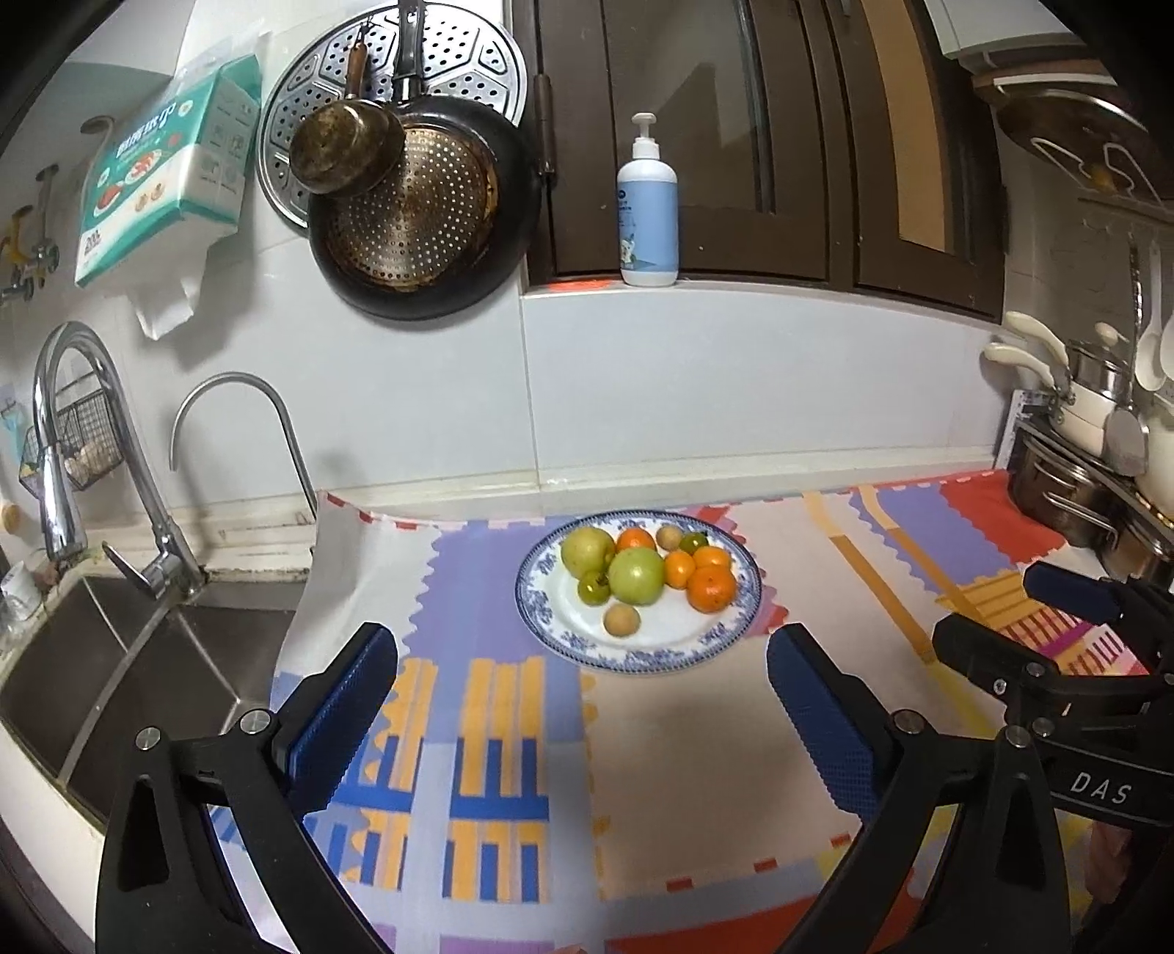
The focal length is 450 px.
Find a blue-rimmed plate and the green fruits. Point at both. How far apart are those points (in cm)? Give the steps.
Blue-rimmed plate: at (557, 630), depth: about 34.7 cm
Green fruits: at (636, 575), depth: about 35.9 cm
Gap across the image: about 7.6 cm
Depth gap = 35.9 - 34.7 = 1.2 cm
Total distance = sqrt(gap across the image^2 + depth gap^2) = sqrt(7.6^2 + 1.2^2) = 7.7 cm
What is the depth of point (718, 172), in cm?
40.3
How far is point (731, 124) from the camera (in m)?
0.370
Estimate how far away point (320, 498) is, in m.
0.386
